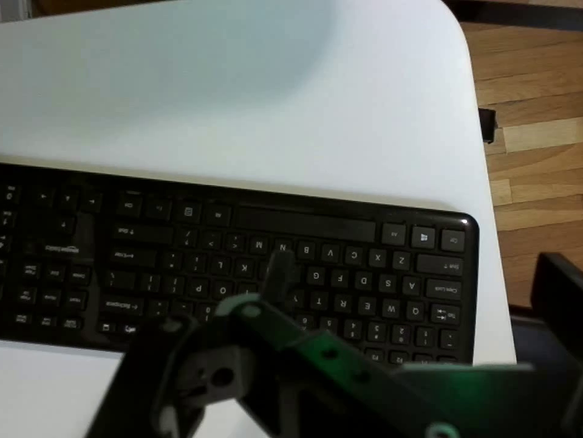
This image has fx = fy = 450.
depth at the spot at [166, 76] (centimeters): 39
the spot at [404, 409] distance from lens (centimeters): 7
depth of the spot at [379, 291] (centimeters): 35
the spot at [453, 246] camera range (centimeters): 35
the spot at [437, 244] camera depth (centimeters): 35
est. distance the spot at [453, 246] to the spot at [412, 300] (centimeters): 5
